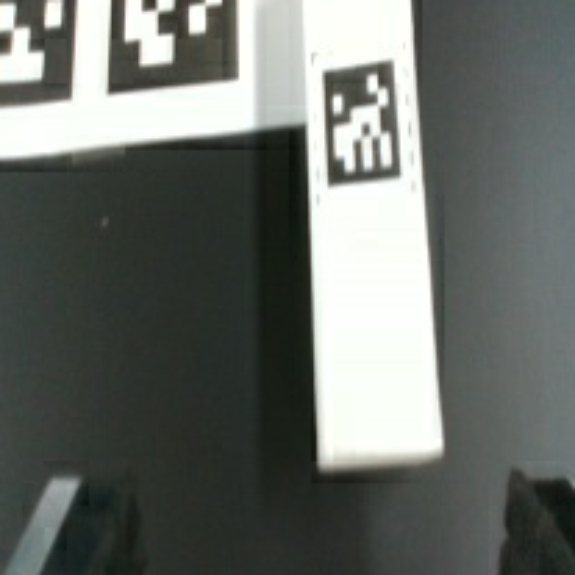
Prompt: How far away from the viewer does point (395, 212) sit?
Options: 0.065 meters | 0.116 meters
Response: 0.116 meters

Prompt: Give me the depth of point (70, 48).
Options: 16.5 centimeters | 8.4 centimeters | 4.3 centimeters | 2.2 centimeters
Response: 16.5 centimeters

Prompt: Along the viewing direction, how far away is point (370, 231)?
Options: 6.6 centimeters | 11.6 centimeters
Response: 11.6 centimeters

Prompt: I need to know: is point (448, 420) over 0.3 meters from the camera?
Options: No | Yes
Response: No

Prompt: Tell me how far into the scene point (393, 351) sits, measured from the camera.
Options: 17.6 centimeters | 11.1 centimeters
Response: 11.1 centimeters

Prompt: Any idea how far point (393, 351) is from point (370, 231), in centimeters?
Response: 1.9 centimeters

